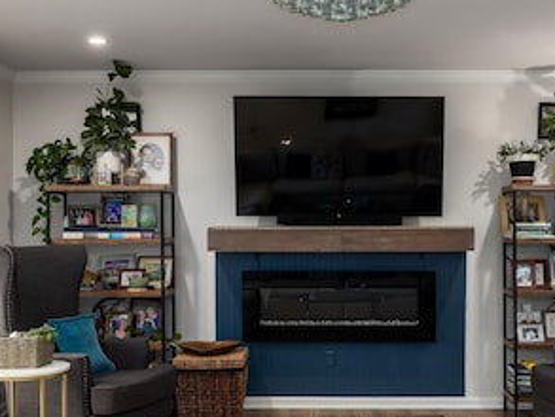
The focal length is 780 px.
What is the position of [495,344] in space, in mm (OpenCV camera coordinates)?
(1587, 986, 5527)

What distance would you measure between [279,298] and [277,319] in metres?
0.15

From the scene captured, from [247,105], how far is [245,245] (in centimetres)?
99

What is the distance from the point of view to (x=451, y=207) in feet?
18.3

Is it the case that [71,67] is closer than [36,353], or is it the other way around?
[36,353]

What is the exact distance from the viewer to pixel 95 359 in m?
4.52

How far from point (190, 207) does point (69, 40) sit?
58.7 inches

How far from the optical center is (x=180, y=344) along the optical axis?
5357 mm

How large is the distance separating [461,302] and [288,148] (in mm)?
1670

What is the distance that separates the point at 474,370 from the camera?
555 centimetres

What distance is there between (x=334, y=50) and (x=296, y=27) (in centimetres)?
59

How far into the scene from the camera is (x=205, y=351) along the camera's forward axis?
5.27 m

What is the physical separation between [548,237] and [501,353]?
0.94 metres

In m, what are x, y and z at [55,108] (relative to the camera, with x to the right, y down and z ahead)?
(-1.60, -0.72, 5.84)

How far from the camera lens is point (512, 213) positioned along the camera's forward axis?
16.8 ft

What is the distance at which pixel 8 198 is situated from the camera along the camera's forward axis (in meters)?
5.77

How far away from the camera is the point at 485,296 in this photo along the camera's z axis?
554cm

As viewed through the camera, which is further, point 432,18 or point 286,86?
point 286,86

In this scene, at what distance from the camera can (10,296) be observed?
4.41 m

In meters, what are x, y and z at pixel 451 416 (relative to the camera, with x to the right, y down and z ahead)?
(1.22, 1.45, 5.34)

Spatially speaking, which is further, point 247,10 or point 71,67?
point 71,67
